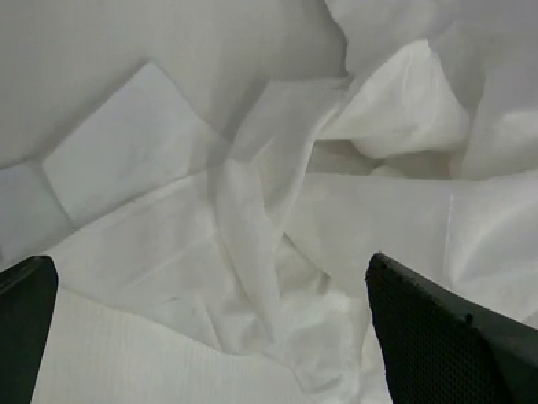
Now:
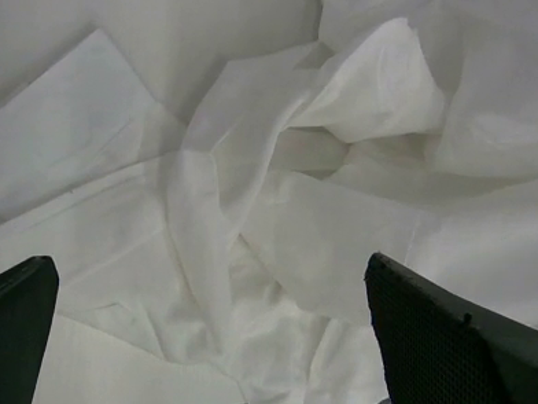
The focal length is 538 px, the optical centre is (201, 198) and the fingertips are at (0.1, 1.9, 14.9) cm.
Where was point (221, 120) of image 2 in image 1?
[262, 133]
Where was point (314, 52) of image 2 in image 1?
[342, 82]
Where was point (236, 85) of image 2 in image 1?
[274, 105]
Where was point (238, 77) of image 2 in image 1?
[275, 97]
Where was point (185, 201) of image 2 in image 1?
[232, 206]
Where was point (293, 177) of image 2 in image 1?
[329, 180]
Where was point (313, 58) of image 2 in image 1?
[341, 84]
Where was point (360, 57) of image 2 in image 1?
[385, 73]
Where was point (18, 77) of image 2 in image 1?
[84, 106]
